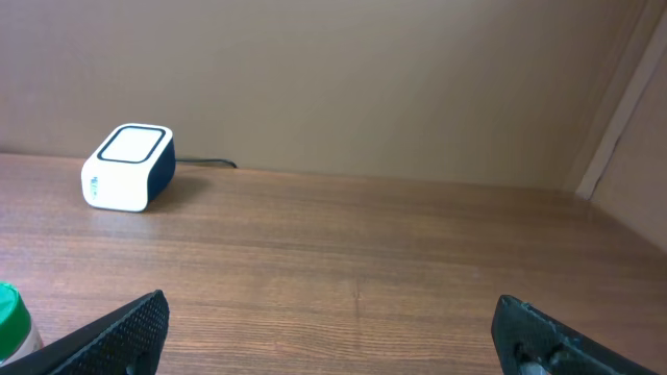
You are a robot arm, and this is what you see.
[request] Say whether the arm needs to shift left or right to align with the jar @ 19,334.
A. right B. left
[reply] B
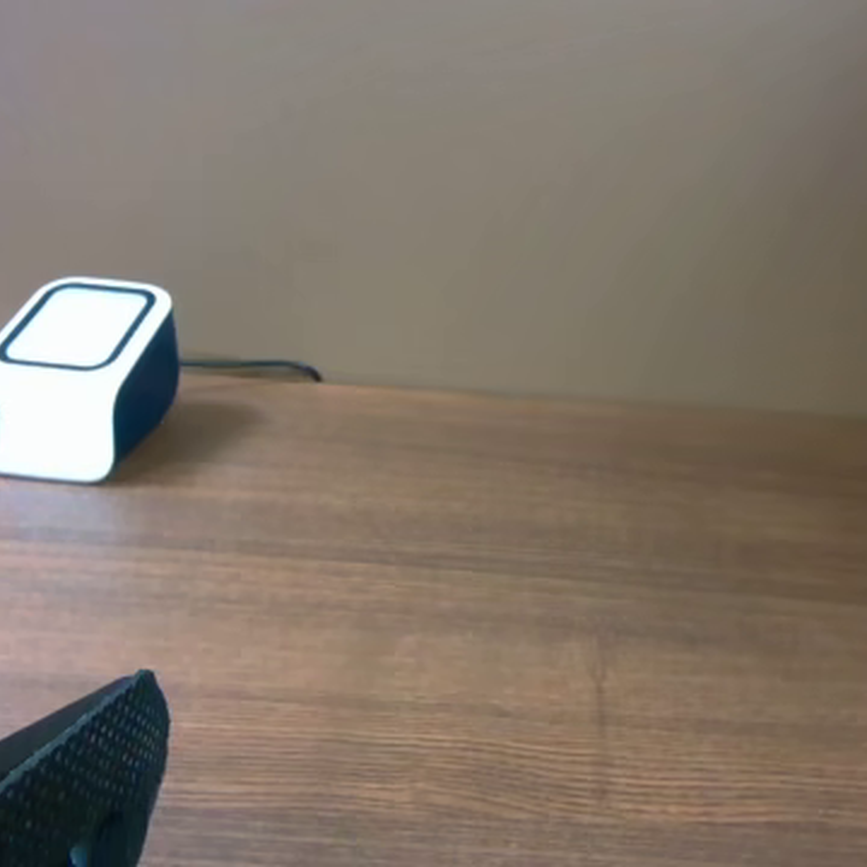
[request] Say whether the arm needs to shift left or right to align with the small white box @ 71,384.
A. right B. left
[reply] B
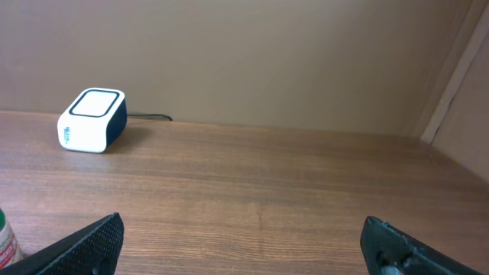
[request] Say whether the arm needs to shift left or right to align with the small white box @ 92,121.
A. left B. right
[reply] A
